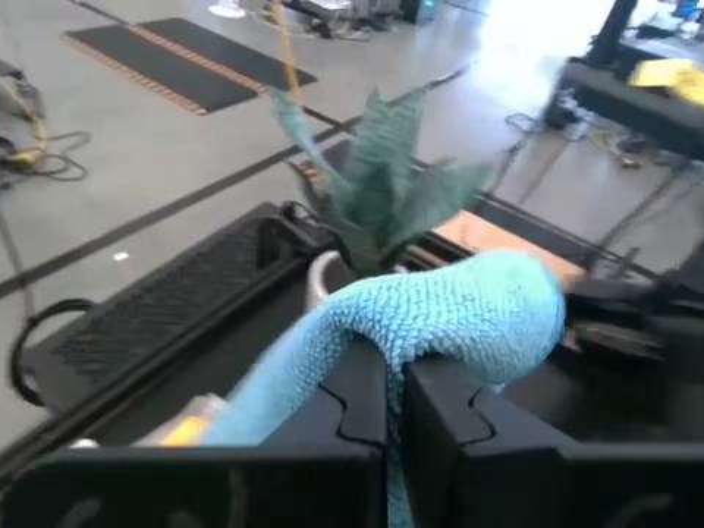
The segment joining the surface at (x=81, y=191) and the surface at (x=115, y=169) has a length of 0.212 m.
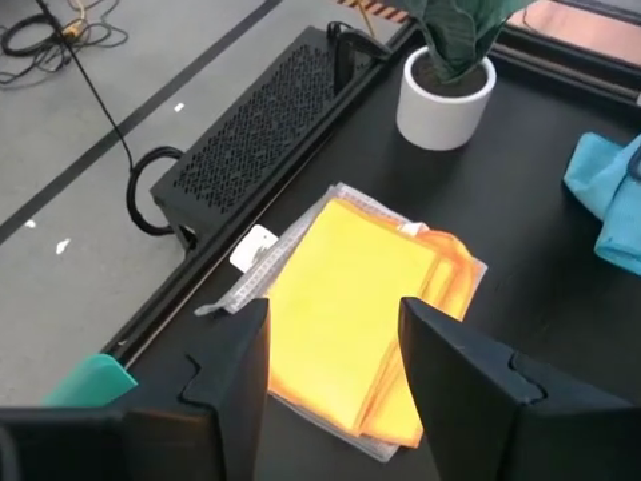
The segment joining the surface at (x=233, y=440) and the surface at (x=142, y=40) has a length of 2.302 m.
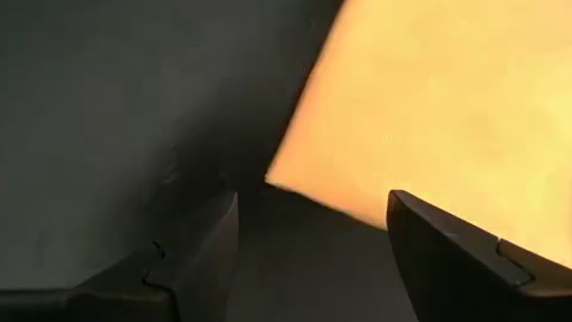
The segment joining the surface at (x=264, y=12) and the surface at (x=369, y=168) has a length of 0.080 m.
